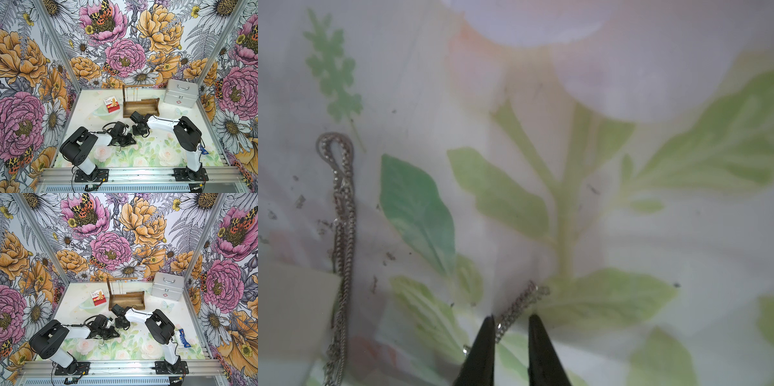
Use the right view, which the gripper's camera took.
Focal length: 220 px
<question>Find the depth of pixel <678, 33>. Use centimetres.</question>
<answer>6 centimetres</answer>
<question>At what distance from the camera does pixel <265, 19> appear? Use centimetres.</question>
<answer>9 centimetres</answer>
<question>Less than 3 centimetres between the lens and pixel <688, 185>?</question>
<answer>no</answer>
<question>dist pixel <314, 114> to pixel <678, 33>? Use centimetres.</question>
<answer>14 centimetres</answer>
